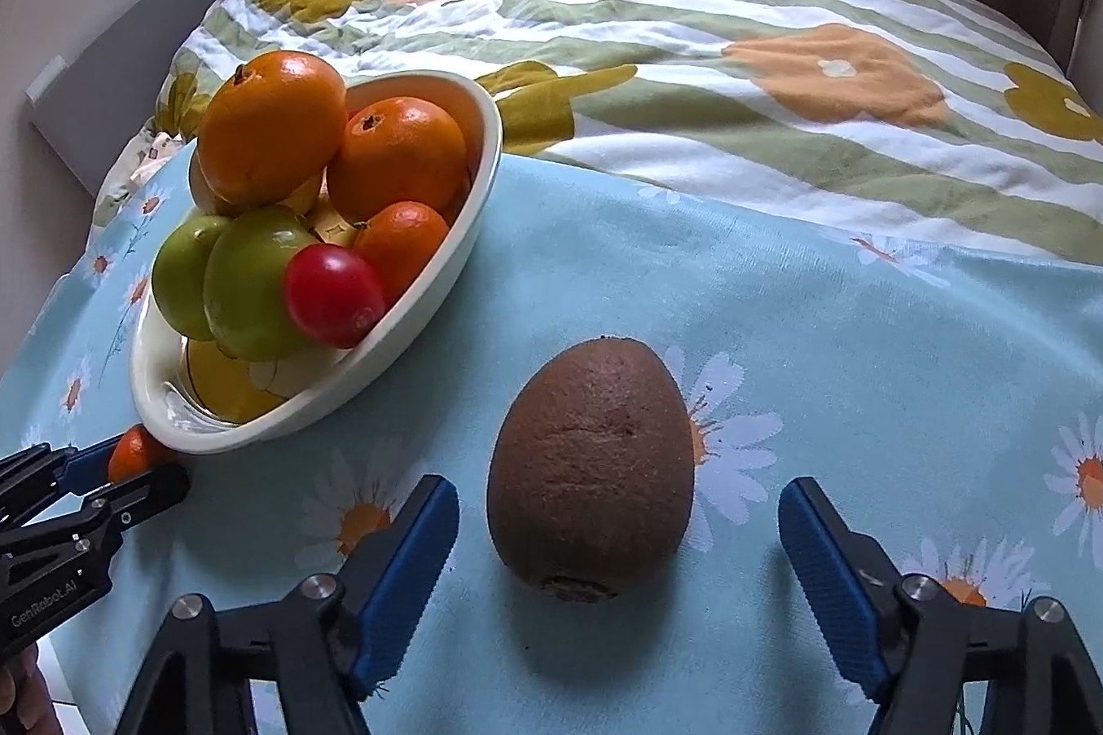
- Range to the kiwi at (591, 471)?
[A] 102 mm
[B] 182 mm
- [A] 102 mm
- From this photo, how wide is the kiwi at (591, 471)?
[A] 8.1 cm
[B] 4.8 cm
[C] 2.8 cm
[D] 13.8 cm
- [B] 4.8 cm
